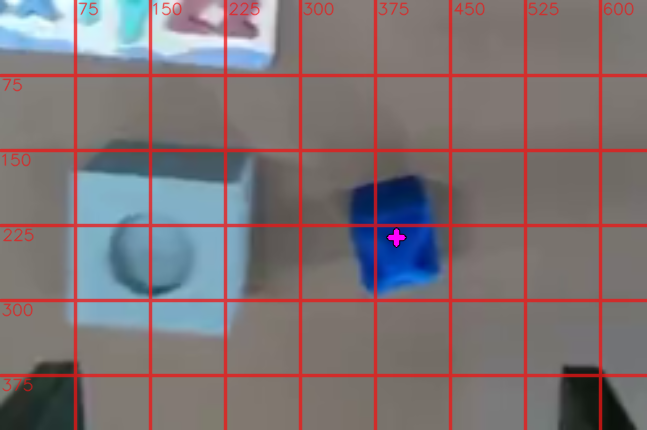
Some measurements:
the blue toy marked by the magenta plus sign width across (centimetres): 5
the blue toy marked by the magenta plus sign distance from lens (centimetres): 47
